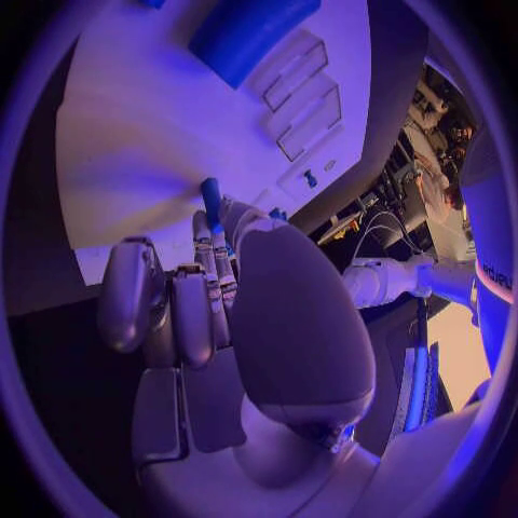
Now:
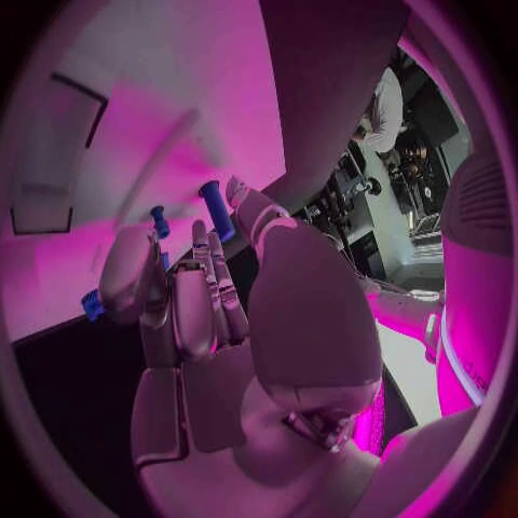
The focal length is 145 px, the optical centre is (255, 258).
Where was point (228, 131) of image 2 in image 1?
[344, 135]
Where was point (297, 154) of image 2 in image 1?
[367, 148]
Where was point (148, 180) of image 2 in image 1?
[313, 154]
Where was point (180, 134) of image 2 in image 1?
[331, 135]
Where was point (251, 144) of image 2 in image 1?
[350, 142]
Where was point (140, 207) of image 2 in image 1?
[301, 169]
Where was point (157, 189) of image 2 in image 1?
[312, 160]
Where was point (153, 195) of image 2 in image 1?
[309, 163]
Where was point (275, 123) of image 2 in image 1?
[361, 131]
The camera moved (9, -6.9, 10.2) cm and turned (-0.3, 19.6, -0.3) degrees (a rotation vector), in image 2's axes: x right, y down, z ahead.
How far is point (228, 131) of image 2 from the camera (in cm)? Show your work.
Same point in image 1: (344, 135)
Lens distortion: too large to triangulate
Depth by eye ≈ 8.8 cm
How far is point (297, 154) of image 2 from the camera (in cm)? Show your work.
Same point in image 1: (367, 148)
Lens distortion: too large to triangulate
Depth by eye ≈ 17.4 cm
